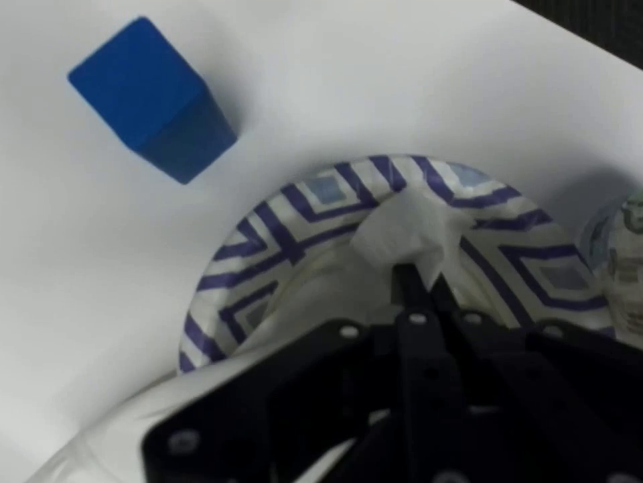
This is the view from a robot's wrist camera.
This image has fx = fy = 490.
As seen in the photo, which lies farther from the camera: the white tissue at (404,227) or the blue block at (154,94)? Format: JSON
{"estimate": "white tissue"}
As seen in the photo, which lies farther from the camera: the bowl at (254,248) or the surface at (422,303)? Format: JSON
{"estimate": "bowl at (254,248)"}
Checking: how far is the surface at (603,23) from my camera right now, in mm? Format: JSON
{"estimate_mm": 1040}
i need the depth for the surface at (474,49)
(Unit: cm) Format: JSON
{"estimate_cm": 21.6}
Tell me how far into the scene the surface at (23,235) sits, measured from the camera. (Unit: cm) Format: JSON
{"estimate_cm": 20.8}
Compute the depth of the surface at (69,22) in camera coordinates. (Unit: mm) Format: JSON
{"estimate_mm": 213}
